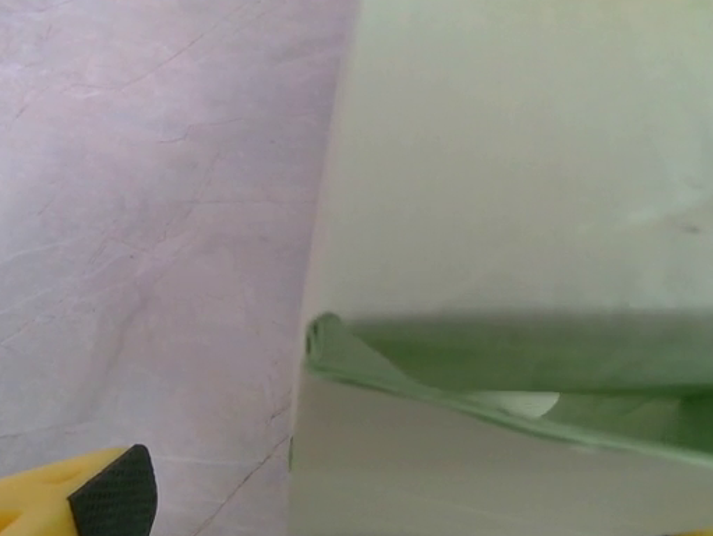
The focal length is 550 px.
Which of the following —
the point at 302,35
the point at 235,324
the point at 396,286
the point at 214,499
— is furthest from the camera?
the point at 302,35

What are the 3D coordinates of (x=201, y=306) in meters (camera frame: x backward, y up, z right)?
(-0.168, -0.012, -0.047)

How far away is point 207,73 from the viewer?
0.227 m

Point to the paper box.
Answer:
[557,172]

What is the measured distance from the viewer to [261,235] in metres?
0.183

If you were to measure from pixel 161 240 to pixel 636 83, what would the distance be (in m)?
0.162

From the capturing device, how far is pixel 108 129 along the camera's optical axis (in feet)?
0.685

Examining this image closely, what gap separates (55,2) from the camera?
0.825 ft

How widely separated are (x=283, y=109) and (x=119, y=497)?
0.165m

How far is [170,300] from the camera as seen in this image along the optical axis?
0.555 ft

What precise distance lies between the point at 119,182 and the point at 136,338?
0.208 ft

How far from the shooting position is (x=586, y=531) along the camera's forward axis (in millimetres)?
67

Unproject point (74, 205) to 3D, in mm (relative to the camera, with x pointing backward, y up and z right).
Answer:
(-189, 21, -97)

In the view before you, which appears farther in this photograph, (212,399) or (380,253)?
(212,399)

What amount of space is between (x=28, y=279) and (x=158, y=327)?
4.7 centimetres

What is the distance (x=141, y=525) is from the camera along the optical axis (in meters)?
0.090

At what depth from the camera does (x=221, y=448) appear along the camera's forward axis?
0.477ft

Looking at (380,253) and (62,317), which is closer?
(380,253)
